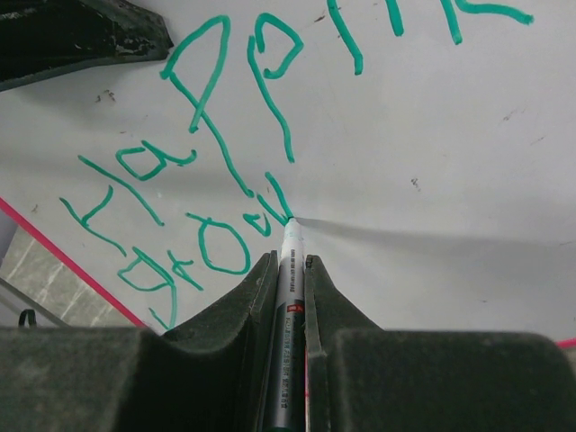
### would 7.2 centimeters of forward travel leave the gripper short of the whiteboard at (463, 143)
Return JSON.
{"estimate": false}

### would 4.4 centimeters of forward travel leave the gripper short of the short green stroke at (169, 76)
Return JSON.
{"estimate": true}

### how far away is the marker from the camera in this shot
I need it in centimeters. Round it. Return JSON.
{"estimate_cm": 8}

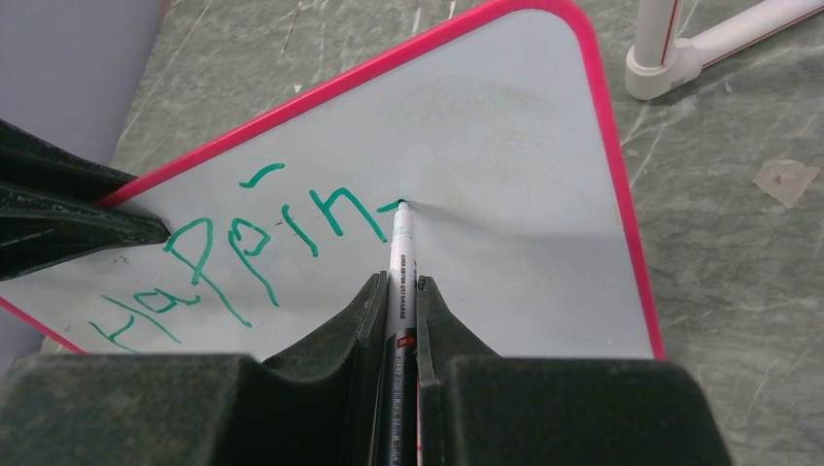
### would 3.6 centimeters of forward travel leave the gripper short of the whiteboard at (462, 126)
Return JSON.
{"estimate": true}

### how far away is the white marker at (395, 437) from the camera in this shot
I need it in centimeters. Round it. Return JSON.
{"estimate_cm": 9}

